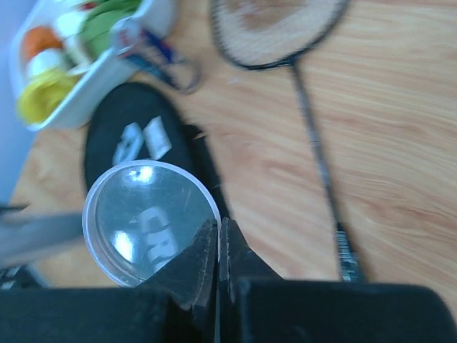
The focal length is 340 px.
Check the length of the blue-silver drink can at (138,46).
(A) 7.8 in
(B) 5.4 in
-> (B) 5.4 in
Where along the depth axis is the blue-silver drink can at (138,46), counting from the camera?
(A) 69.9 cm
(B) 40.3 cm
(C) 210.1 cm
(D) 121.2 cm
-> (B) 40.3 cm
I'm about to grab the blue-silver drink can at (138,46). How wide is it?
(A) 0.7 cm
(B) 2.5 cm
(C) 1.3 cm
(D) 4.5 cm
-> (D) 4.5 cm
